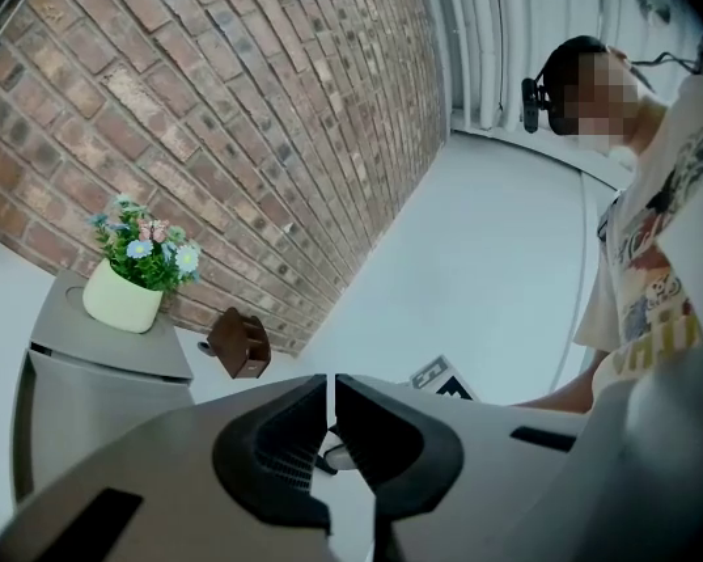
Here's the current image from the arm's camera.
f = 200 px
lens-to-pixel (337,140) distance (cm)	54.9
lens-to-pixel (359,359) distance (cm)	87.5
pixel (259,143) or pixel (389,376) farther away	pixel (389,376)
pixel (378,305) depth (from camera) (cm)	95.4
pixel (269,318) vs pixel (409,267) nearer	pixel (269,318)
3D dist pixel (389,376) to pixel (409,267) (cm)	53.0
